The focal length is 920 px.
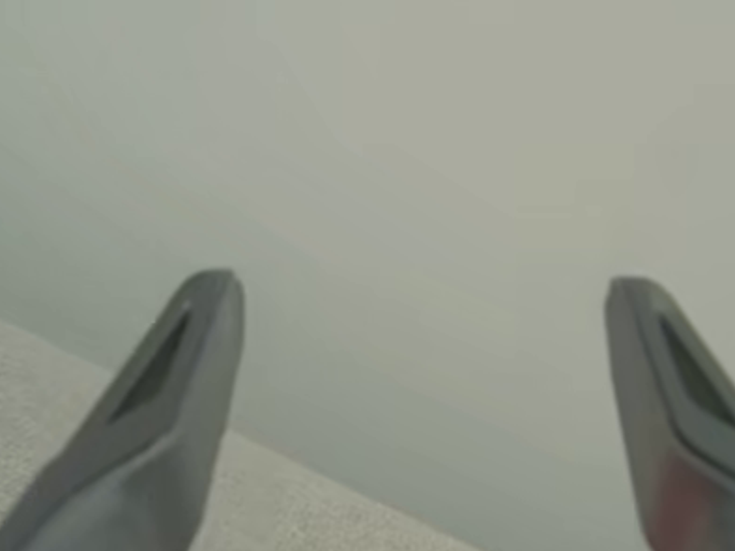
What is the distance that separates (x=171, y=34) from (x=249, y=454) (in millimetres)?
295

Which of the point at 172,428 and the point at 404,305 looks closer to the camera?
the point at 172,428

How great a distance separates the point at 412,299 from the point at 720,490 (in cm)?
53.5

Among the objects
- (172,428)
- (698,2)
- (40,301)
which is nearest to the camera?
(172,428)

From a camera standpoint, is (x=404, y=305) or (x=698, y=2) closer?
(x=698, y=2)

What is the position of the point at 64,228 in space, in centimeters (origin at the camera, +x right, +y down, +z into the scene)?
(-22.9, -3.6, 70.2)

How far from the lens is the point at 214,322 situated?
0.335 ft

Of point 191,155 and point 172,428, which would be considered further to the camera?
point 191,155

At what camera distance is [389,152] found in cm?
58.5

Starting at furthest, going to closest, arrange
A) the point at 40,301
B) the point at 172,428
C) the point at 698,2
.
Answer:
the point at 40,301, the point at 698,2, the point at 172,428

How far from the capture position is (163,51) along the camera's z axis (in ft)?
2.038

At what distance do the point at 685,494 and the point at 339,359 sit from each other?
56.9 centimetres

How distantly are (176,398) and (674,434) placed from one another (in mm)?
48

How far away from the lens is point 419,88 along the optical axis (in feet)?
1.853

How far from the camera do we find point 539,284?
57.8 cm

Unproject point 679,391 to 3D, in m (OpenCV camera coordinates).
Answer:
(0.030, 0.011, 0.089)

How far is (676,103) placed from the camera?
51.4cm

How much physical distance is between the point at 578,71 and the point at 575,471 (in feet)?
0.858

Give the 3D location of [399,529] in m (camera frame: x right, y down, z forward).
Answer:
(0.016, 0.126, 0.469)

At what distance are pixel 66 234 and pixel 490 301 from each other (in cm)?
33.0

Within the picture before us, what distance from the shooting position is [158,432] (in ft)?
0.291

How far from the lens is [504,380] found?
1.994 ft

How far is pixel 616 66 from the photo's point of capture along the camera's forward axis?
519mm
